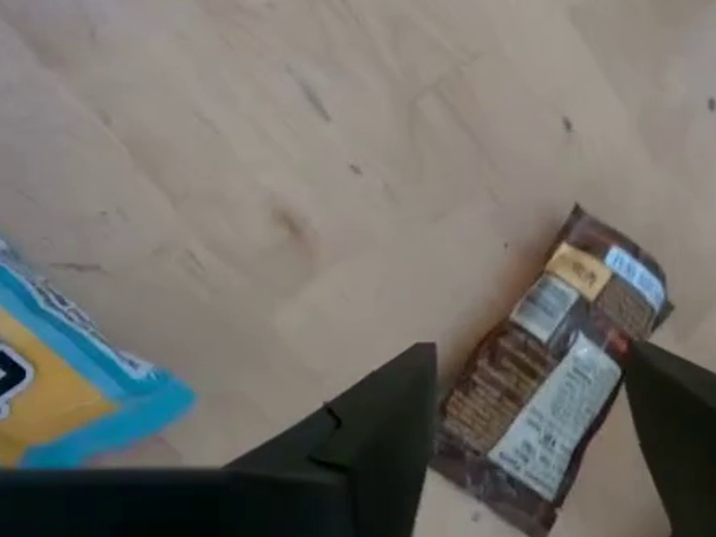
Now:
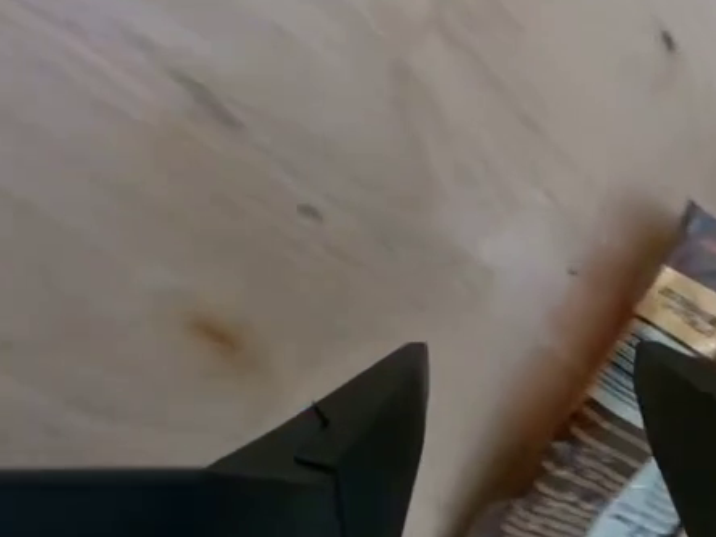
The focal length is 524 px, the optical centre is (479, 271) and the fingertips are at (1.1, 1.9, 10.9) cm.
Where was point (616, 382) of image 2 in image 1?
[531, 310]
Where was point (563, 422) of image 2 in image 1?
[493, 334]
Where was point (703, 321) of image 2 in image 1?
[586, 276]
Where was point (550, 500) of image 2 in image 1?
[482, 391]
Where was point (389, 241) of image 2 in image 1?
[397, 197]
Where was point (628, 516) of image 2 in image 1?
[538, 422]
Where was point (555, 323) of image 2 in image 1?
[494, 277]
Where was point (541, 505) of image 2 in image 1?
[475, 394]
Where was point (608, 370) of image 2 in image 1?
[526, 302]
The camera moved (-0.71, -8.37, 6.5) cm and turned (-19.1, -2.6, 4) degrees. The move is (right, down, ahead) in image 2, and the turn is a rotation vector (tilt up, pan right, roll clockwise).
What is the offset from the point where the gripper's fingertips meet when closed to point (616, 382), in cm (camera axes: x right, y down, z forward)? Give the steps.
Match in image 1: (531, 310)
Lens distortion: small
Without the rotation = (531, 310) rotated by (19.1, 2.6, -4) degrees = (554, 127)
Shift in y = 127 - 382 = -255 px
Pixels from centre = 127 - 271 = -144 px
Depth = (focal length × move down - pixels from centre × move ahead) / shift = (524 × (-8.37) - (-144) × 6.5) / (-255) = (-4385.88 - (-936)) / (-255) = -3449.88 / (-255) = 13.5 cm
Right of the camera = (x - centre x) × depth / focal length = (616 - 479) × 13.5 / 524 = 3.5 cm
Down from the camera = (y - centre y) × depth / focal length = (382 - 271) × 13.5 / 524 = 2.9 cm
From the fingertips = (right, down, depth) - fingertips = (3.5, 2.9, 13.5) - (1.1, 1.9, 10.9) = (2.4, 1.0, 2.6) cm
Between the fingers? no
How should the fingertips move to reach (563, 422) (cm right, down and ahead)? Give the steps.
Match in image 1: (493, 334)
Lens distortion: small
Without the rotation = (493, 334) rotated by (19.1, 2.6, -4) degrees = (516, 155)
Shift in y = 155 - 422 = -267 px
Pixels from centre = 155 - 271 = -116 px
Depth = (focal length × move down - pixels from centre × move ahead) / shift = (524 × (-8.37) - (-116) × 6.5) / (-267) = (-4385.88 - (-754)) / (-267) = -3631.88 / (-267) = 13.6 cm
Right of the camera = (x - centre x) × depth / focal length = (563 - 479) × 13.6 / 524 = 2.2 cm
Down from the camera = (y - centre y) × depth / focal length = (422 - 271) × 13.6 / 524 = 3.9 cm
From the fingertips = (right, down, depth) - fingertips = (2.2, 3.9, 13.6) - (1.1, 1.9, 10.9) = (1.1, 2.0, 2.7) cm
Between the fingers? no
